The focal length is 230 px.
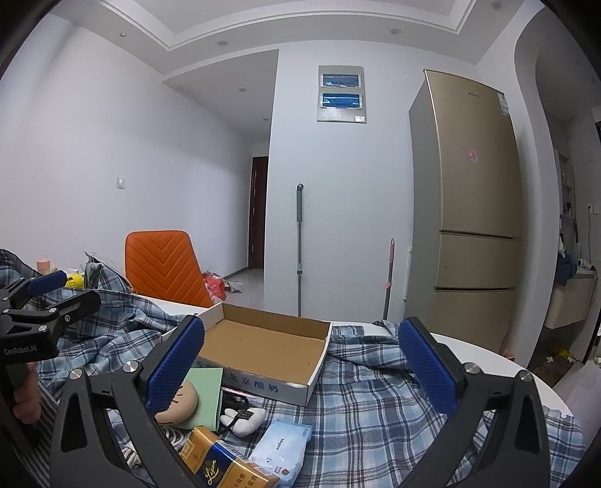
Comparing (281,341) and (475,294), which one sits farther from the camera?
(475,294)

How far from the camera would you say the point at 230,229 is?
11.896 feet

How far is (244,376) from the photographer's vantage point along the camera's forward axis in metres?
0.26

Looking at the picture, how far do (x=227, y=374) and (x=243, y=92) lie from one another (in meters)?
2.82

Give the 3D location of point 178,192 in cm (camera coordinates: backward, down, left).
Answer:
(-228.3, -65.2, 135.3)

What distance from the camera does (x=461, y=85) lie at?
0.71 metres

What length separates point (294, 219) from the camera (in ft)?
4.83

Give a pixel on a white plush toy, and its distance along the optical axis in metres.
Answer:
[251,424], 0.178 metres

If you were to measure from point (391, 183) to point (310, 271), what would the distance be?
76.8 cm

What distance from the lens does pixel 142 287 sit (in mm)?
802

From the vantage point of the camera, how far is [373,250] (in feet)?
4.58

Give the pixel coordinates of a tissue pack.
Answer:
(279, 451)

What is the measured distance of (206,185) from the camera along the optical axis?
9.258 feet

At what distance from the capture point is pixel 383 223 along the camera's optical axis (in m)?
1.37

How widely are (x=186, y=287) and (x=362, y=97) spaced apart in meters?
1.58

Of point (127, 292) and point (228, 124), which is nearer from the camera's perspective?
point (127, 292)

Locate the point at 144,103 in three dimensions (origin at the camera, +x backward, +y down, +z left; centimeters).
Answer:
(-145.4, -137.4, 145.2)

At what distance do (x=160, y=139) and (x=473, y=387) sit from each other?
2587 mm

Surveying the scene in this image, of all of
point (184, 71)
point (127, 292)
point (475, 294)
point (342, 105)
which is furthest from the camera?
point (184, 71)
